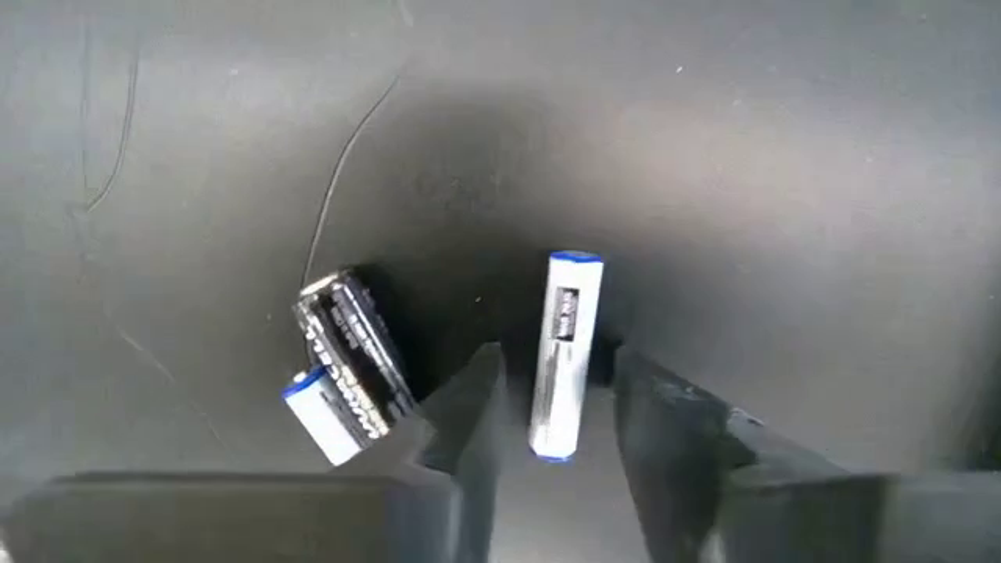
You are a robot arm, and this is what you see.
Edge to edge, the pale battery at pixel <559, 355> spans 1.0 centimetres.
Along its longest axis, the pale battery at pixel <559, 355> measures 4.4 centimetres.
